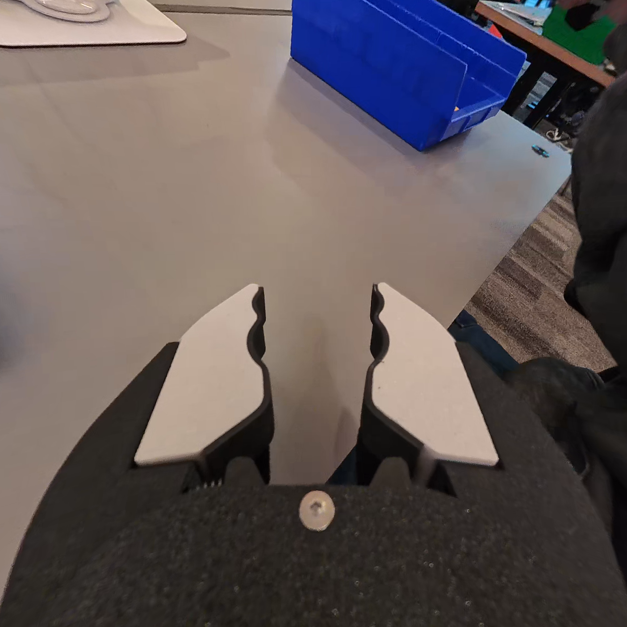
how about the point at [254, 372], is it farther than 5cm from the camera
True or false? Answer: True
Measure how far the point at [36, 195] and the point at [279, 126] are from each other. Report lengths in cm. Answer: 24.3cm
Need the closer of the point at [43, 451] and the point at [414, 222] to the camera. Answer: The point at [43, 451]
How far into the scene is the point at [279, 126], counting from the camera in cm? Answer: 33.9cm
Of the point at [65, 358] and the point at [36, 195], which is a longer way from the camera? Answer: The point at [36, 195]
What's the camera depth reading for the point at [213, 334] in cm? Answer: 9.5cm
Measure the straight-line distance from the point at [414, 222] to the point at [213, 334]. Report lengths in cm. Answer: 27.4cm
